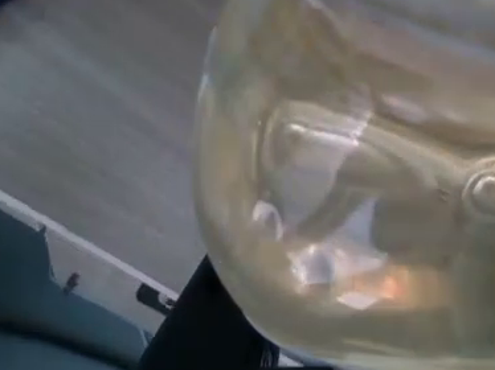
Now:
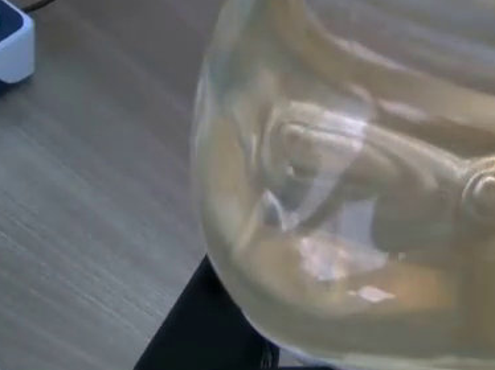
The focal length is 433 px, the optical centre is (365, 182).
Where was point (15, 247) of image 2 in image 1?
[56, 130]
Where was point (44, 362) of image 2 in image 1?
[94, 224]
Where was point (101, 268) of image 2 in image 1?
[131, 150]
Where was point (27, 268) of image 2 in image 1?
[69, 148]
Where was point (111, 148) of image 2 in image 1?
[128, 44]
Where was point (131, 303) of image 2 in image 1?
[161, 180]
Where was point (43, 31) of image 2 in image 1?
out of view
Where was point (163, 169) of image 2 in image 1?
[177, 64]
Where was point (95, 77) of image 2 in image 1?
out of view
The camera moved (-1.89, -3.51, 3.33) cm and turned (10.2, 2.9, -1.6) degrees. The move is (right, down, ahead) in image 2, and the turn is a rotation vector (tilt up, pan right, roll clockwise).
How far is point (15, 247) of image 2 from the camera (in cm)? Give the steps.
In image 1: (56, 130)
Lens distortion: too large to triangulate
Depth by eye ≈ 30.3 cm
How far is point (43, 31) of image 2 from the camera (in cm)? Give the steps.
In image 1: out of view, so can't triangulate
Depth by eye ≈ 38.1 cm
